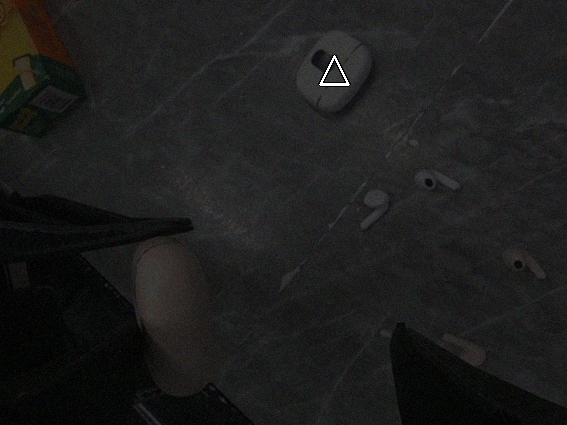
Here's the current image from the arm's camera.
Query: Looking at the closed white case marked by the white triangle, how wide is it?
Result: 4 cm.
